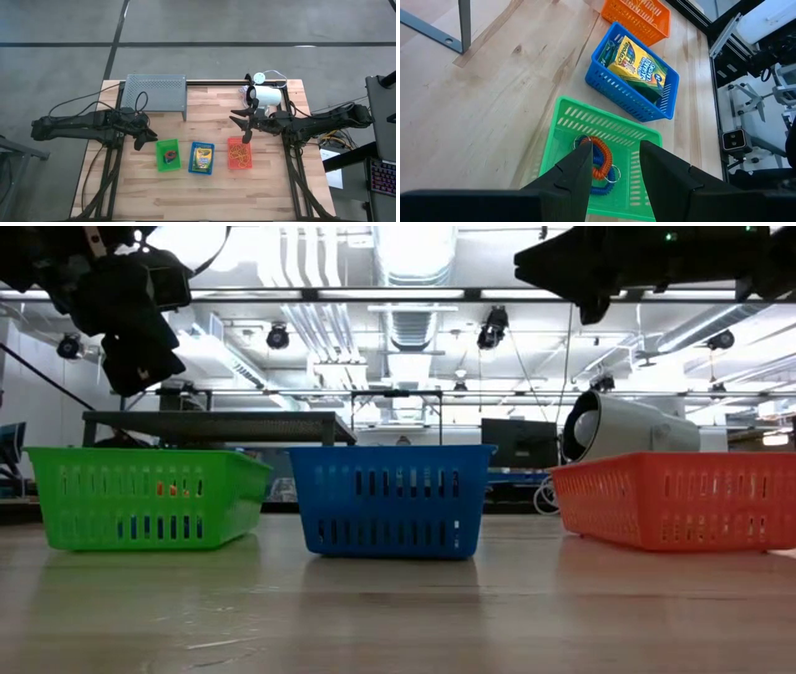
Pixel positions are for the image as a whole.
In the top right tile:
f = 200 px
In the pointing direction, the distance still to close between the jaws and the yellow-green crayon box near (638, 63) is 9 inches.
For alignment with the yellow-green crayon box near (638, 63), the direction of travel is right.
